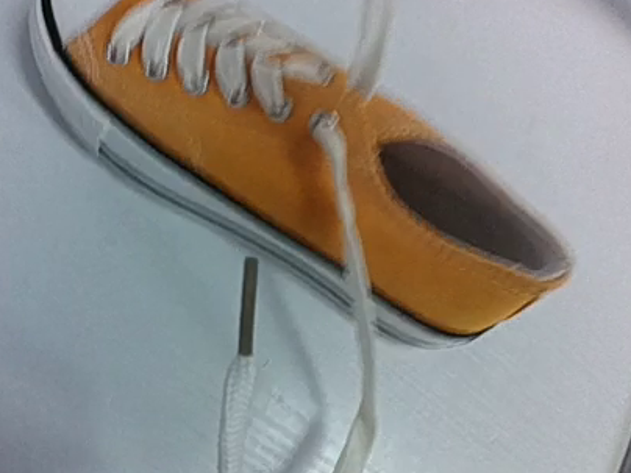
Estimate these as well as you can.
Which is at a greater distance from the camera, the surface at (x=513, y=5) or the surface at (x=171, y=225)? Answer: the surface at (x=513, y=5)
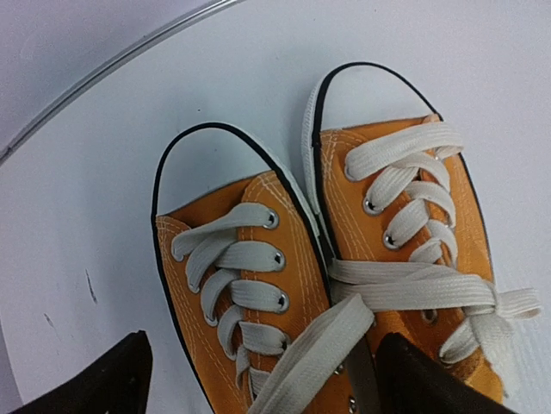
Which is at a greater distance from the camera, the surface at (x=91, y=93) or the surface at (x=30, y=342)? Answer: the surface at (x=91, y=93)
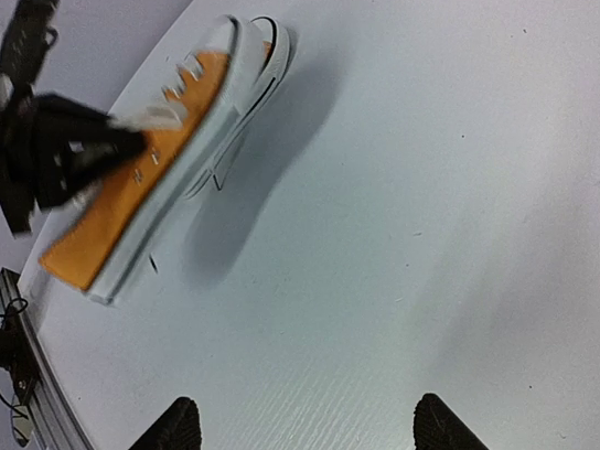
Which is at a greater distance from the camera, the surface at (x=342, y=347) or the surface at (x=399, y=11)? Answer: the surface at (x=399, y=11)
